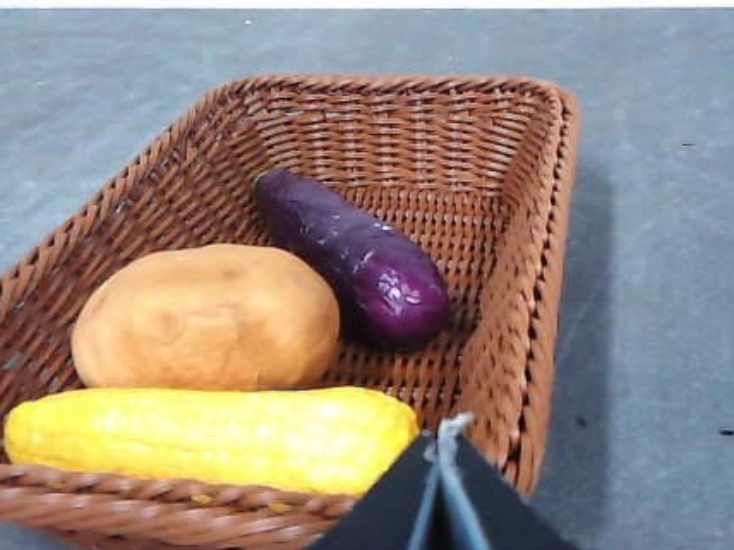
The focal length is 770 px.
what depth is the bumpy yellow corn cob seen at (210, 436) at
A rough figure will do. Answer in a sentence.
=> From where the picture was taken, the bumpy yellow corn cob seen at (210, 436) is about 0.23 m away.
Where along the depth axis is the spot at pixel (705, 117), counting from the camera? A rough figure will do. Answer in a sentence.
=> The spot at pixel (705, 117) appears at a camera distance of 0.48 m.
